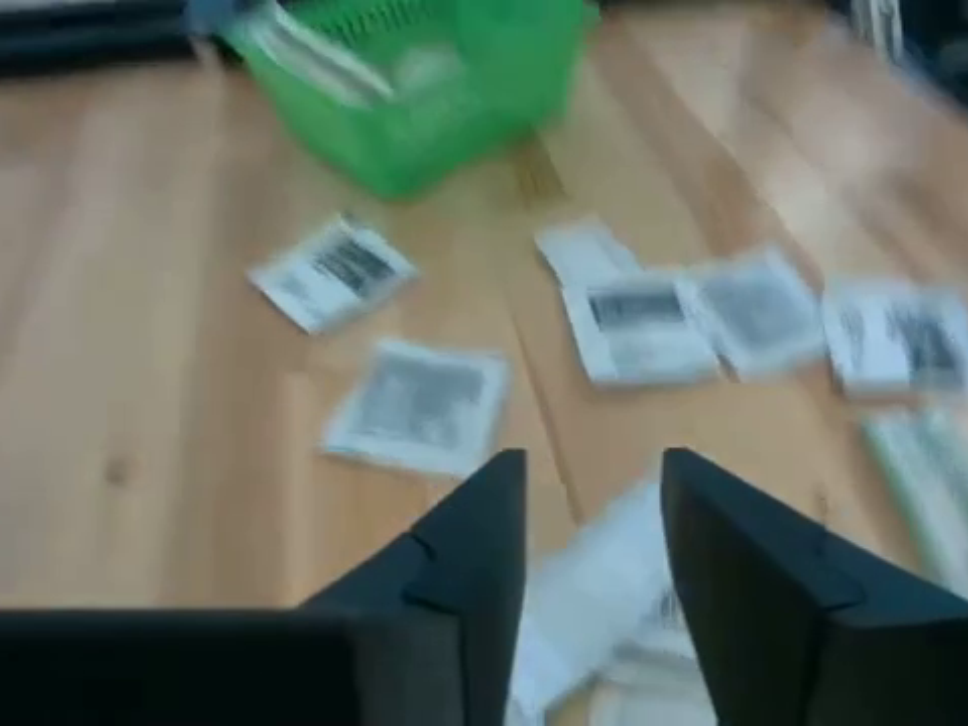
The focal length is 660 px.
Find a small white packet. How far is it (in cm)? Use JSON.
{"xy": [416, 422], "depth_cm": 23.5}
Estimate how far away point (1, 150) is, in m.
0.361
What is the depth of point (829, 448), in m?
0.226
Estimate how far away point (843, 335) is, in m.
0.258
